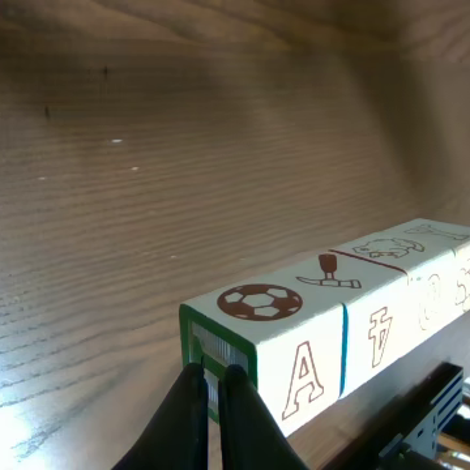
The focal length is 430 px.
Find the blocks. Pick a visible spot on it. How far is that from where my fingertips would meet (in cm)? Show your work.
Where the fingertips would meet: at (209, 386), depth ≈ 9.5 cm
Blocks: at (355, 325), depth ≈ 11.0 cm
Forward = object depth - fingertip depth = 11.0 - 9.5 = 1.5 cm
Right of the fingertips ≈ 3.8 cm
Down from the fingertips ≈ -1.0 cm
Distance = √(forward² + right² + down²) = √(1.5² + 3.8² + (-1.0)²) = 4.2 cm
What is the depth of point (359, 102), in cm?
36.6
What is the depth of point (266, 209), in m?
0.31
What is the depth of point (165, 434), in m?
0.06
